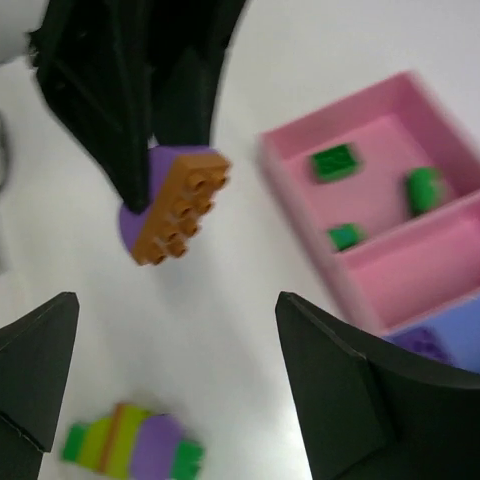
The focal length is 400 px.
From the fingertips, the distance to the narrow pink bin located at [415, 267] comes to 34.1 centimetres.
